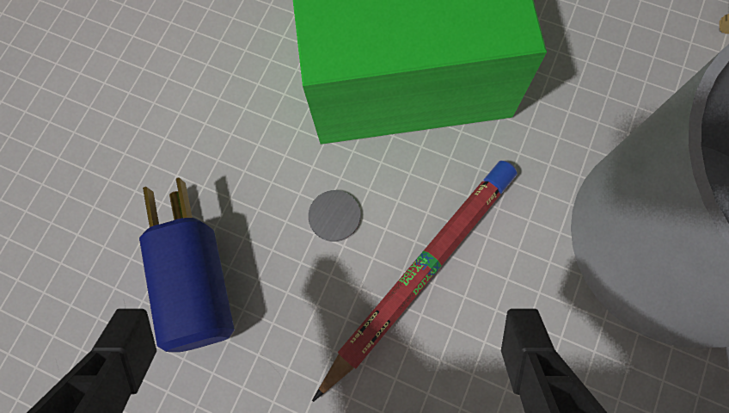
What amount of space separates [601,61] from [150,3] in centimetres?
20.5

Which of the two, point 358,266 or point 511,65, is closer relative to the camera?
point 511,65

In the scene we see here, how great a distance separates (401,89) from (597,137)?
91 mm

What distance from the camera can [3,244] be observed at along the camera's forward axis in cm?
22.0

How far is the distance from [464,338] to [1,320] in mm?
181

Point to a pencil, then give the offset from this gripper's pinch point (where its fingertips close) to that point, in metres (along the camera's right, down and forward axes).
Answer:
(418, 274), offset (0.030, -0.006, 0.064)

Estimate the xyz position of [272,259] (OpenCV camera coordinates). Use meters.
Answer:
(-0.036, 0.021, 0.214)

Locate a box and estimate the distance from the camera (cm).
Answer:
[413,63], 17.7 cm

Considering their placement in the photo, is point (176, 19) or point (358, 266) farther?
point (176, 19)

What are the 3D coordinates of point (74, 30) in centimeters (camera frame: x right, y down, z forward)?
(-13.3, -8.1, 24.6)

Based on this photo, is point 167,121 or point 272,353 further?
point 167,121

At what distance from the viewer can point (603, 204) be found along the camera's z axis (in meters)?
0.180

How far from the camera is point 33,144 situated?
0.759 ft

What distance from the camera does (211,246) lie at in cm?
20.1

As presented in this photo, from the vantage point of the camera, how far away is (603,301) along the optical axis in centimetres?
20.2

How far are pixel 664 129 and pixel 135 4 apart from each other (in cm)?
22.6

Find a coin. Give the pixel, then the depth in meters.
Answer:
[334, 215], 0.215 meters

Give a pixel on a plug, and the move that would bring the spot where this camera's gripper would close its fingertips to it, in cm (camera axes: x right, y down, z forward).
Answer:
(184, 278), offset (-5.3, -0.7, 4.9)

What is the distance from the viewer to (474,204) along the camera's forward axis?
0.208m

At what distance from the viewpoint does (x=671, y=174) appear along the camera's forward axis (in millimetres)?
137

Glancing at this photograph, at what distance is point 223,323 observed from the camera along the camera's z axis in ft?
0.618
